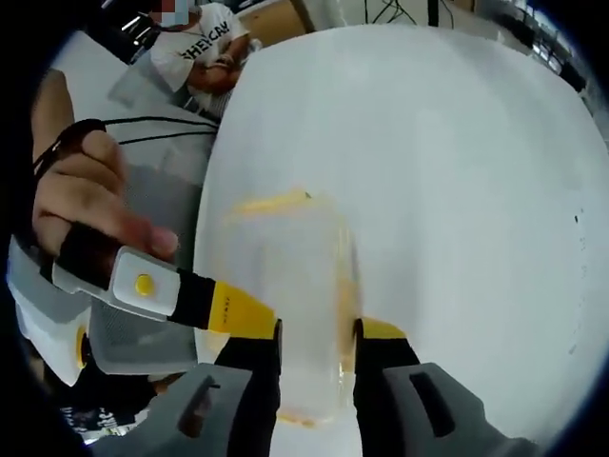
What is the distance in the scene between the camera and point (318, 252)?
20.6 cm

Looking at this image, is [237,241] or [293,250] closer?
[293,250]

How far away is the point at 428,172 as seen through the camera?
185 millimetres

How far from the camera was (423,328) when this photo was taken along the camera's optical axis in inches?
6.21

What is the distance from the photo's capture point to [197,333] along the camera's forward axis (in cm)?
23.6

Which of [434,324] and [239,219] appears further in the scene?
[239,219]

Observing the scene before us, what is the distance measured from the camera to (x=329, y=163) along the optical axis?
0.222 meters

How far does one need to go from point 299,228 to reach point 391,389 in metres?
0.185

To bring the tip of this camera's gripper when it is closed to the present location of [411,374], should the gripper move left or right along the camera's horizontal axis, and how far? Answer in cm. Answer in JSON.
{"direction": "right", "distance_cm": 2.2}

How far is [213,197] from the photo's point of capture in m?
0.271

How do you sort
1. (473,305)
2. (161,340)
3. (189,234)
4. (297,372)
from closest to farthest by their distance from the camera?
1. (473,305)
2. (297,372)
3. (161,340)
4. (189,234)

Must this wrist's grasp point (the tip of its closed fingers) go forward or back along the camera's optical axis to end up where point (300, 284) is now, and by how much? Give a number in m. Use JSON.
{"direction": "forward", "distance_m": 0.077}

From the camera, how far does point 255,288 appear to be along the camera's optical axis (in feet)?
0.722

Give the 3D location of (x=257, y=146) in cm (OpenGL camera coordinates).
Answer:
(-7.8, 12.2, -26.4)

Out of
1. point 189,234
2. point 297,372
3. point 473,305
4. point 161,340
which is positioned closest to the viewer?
point 473,305

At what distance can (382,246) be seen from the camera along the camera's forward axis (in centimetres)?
18.8

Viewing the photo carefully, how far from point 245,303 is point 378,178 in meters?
0.176

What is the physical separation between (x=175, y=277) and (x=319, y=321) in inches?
6.17

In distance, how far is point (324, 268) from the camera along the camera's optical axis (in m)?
0.200

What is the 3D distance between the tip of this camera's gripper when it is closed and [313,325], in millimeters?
77

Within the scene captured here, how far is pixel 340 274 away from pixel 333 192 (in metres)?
0.086

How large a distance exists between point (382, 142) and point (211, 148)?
300 mm

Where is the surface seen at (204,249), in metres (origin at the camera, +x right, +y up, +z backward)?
(-0.153, -0.026, -0.257)

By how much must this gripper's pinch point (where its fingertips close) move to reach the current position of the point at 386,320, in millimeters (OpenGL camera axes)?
(61, -30, -44)

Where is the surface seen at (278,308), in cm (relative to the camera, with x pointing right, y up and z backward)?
(-3.7, -8.4, -20.7)

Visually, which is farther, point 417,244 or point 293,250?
point 293,250

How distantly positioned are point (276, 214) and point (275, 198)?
2.1 centimetres
